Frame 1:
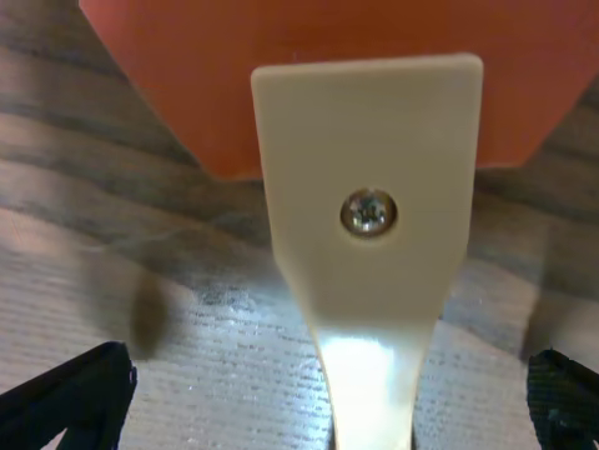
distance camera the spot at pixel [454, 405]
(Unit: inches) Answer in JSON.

{"value_in": 4.1}

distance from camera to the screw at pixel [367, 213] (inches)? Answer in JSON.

{"value_in": 2.7}

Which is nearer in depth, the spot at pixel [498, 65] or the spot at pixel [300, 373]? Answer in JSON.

{"value": "spot at pixel [498, 65]"}

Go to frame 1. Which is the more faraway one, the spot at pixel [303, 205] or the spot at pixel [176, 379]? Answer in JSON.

{"value": "spot at pixel [176, 379]"}

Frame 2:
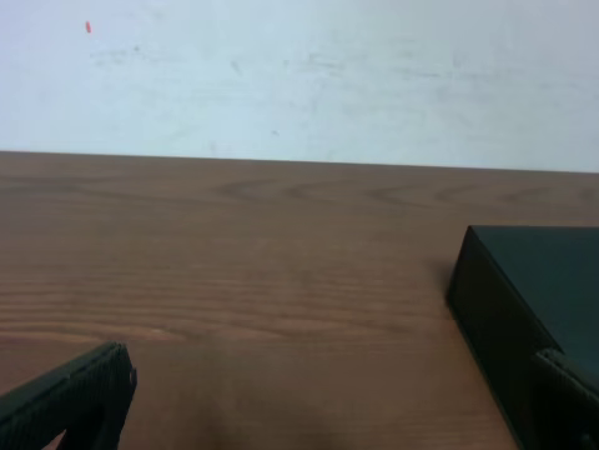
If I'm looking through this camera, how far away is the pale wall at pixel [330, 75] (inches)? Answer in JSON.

{"value_in": 21.4}

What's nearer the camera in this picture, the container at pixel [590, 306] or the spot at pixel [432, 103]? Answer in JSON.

{"value": "container at pixel [590, 306]"}

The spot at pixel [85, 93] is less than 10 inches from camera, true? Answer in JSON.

{"value": false}

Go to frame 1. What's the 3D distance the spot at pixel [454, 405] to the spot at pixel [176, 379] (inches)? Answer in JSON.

{"value_in": 2.9}

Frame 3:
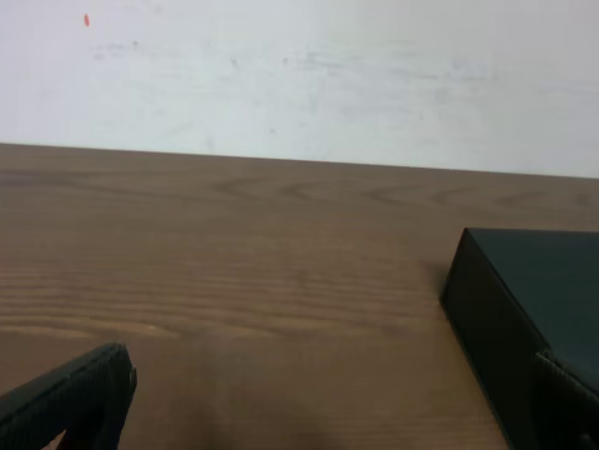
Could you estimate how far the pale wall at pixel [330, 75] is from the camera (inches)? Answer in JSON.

{"value_in": 21.4}

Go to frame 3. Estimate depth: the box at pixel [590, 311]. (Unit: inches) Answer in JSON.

{"value_in": 9.6}

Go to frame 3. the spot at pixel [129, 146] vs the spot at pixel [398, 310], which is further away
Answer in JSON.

{"value": "spot at pixel [129, 146]"}

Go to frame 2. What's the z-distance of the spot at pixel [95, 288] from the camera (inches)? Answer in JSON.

{"value_in": 14.3}

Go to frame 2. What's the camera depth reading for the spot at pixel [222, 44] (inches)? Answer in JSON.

{"value_in": 20.2}

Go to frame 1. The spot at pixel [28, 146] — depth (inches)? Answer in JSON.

{"value_in": 3.4}

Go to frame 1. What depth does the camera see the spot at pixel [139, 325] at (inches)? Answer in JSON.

{"value_in": 4.0}

